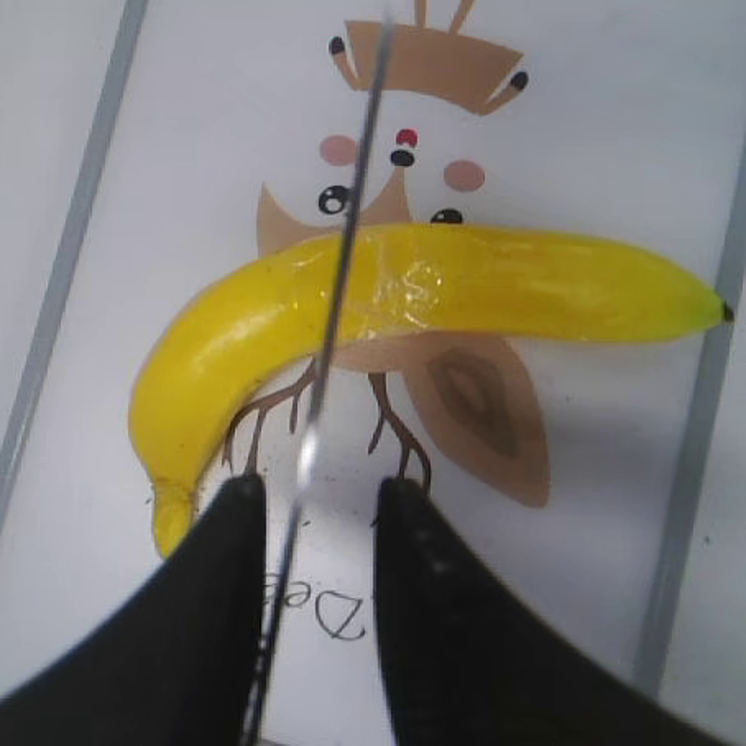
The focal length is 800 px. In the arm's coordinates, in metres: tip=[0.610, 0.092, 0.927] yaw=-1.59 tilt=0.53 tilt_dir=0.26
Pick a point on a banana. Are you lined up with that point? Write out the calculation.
Banana: pixel (434, 294)
Spot straight below the gripper: (383, 493)
Offset right in the picture ≈ 0.018 m
Offset up in the picture ≈ 0.061 m
Picture right, in the arm's axes = (cos(yaw), sin(yaw)) = (cos(-1.59), sin(-1.59)) = (-0.019, -1.000)
Picture up, in the arm's axes = (-sin(yaw), cos(yaw)) = (1.000, -0.019)
Move = offset right × picture right + offset up × picture up = 0.018 × (-0.019, -1.000) + 0.061 × (1.000, -0.019) = (0.061, -0.019) m
Goal = tip + move = (0.610, 0.092) + (0.061, -0.019) = (0.671, 0.073) m
Length of the move = √(0.061² + (-0.019)²) = 0.064 m
Lined up (within 0.02 m)? 0.064 ≥ 0.02, so no
